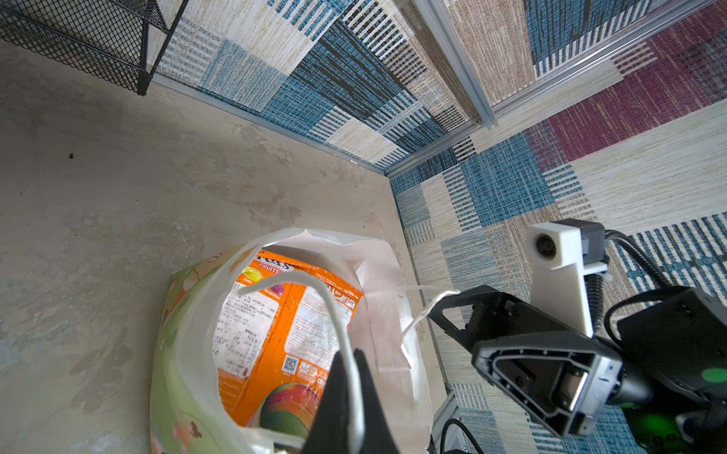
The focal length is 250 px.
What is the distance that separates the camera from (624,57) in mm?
619

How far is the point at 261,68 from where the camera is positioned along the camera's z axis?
492mm

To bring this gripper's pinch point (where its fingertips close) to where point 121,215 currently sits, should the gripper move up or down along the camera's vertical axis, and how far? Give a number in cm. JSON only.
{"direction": "up", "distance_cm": 5.6}

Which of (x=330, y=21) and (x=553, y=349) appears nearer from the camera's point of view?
(x=553, y=349)

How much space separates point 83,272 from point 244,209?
0.22 metres

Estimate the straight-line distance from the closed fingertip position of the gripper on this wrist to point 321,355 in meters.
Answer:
0.15

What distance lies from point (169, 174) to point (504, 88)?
0.82m

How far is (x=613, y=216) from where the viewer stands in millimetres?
612

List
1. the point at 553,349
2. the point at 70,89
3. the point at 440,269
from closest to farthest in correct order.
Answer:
the point at 553,349, the point at 70,89, the point at 440,269

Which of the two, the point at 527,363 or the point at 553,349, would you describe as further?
the point at 527,363

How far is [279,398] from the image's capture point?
200mm

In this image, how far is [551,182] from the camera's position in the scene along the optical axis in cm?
69.5

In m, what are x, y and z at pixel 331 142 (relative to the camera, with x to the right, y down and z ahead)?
(-0.054, -0.214, 0.757)

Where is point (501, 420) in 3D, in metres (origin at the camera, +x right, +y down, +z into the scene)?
(0.435, 0.539, 0.727)

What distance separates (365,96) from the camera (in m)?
0.63

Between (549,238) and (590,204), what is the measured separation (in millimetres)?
614

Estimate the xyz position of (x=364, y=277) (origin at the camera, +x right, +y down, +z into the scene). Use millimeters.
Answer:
(17, 64, 299)

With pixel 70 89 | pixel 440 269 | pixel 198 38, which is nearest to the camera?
pixel 70 89

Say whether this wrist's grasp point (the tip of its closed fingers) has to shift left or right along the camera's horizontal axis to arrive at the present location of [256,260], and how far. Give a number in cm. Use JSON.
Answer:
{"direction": "left", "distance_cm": 8.4}

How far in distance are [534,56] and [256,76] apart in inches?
25.81

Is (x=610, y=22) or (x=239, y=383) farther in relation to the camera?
(x=610, y=22)

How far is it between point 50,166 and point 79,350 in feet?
0.65

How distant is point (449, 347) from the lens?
2.728ft

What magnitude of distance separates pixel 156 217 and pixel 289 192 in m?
0.25

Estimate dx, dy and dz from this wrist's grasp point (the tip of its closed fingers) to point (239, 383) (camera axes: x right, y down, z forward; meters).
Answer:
(-0.083, 0.065, 0.097)

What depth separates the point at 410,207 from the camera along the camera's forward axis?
96.6 centimetres

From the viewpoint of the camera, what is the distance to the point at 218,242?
406mm
